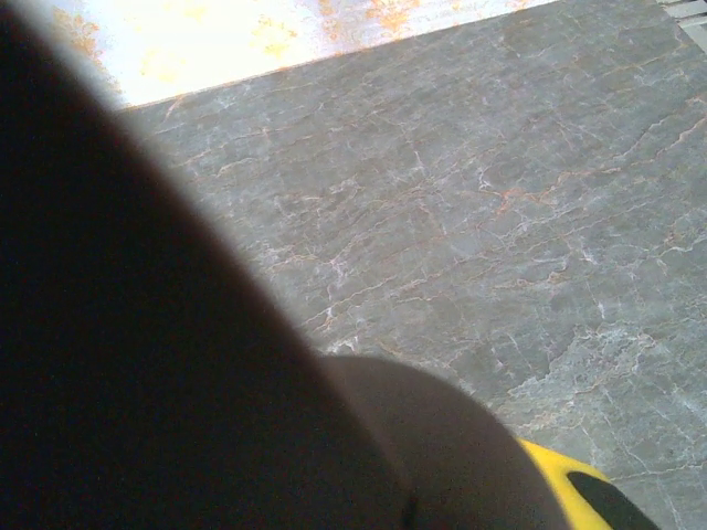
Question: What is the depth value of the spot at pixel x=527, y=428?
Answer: 10.2 in

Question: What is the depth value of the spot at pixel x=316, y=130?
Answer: 17.8 in

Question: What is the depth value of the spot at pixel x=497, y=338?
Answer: 11.5 in

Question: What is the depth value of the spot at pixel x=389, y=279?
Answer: 13.2 in

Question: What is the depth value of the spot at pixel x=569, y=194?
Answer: 13.4 in

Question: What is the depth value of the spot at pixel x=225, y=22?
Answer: 19.1 in

